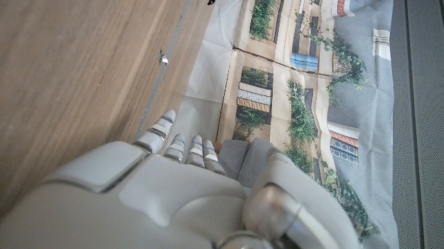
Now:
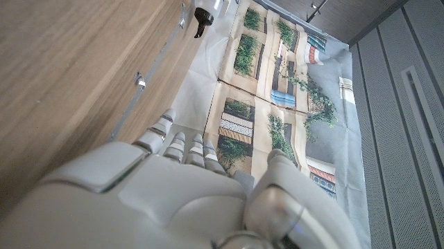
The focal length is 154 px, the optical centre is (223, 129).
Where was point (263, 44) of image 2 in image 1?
[282, 0]
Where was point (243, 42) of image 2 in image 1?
[259, 1]
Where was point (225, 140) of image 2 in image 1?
[243, 109]
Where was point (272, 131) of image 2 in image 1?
[291, 97]
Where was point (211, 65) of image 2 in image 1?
[226, 32]
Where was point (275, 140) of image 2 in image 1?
[294, 106]
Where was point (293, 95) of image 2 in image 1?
[315, 56]
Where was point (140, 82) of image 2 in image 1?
[163, 60]
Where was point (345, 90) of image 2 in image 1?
[380, 45]
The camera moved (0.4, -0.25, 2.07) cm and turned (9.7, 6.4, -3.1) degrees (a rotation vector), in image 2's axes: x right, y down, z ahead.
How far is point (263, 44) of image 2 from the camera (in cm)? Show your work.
Same point in image 1: (282, 0)
Lens distortion: small, but non-square pixels can throw off triangulation
Depth by eye ~ 78.5 cm
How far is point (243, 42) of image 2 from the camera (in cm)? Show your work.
Same point in image 1: (259, 1)
Lens distortion: small, but non-square pixels can throw off triangulation
Depth by eye ~ 74.7 cm
